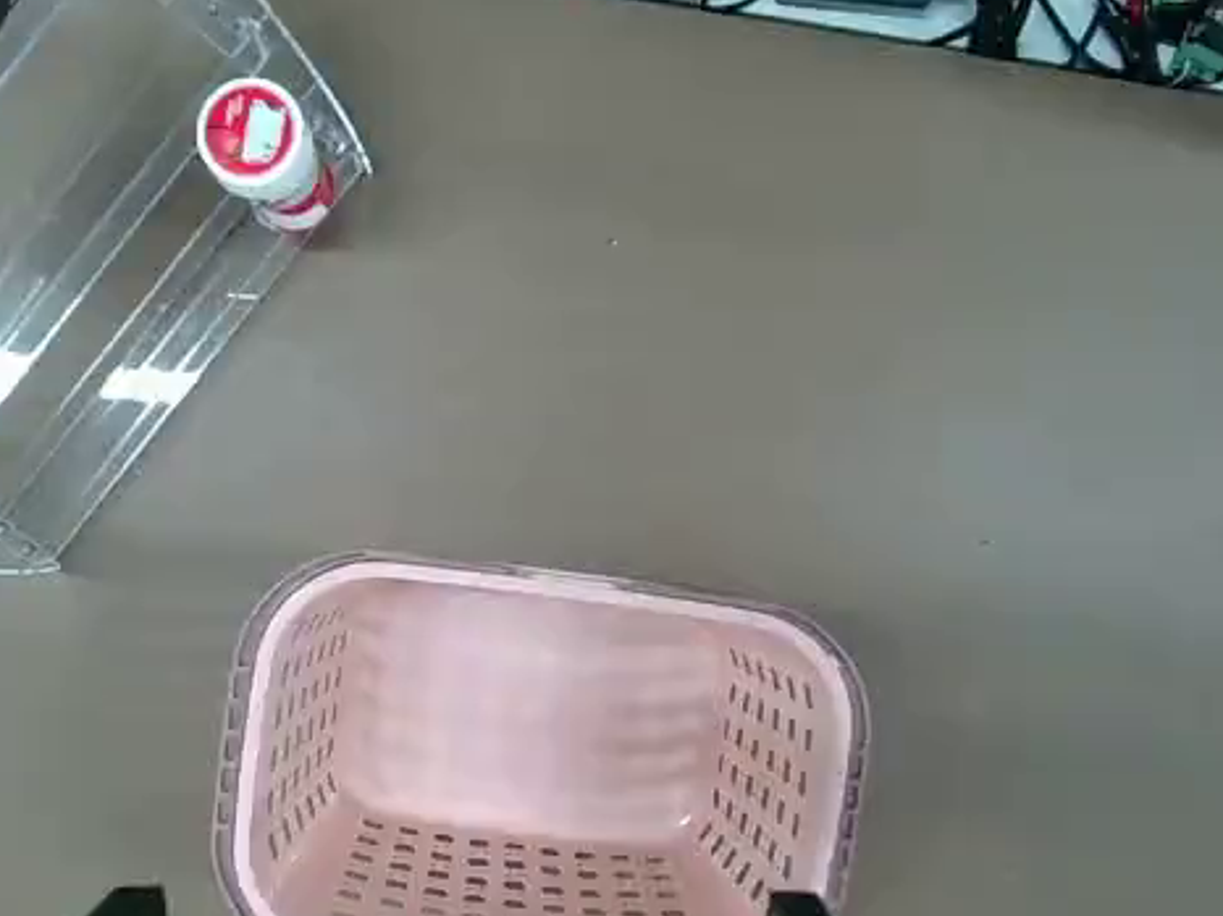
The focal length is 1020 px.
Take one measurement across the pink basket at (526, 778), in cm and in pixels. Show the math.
Real size ≈ 29.9 cm
Edge pixels: (224, 743), (855, 814)
Apparent size = sqrt((855 - 224)^2 + (814 - 743)^2) = 635 px
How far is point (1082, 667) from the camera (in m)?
0.662
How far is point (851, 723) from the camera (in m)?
0.478
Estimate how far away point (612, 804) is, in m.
0.654
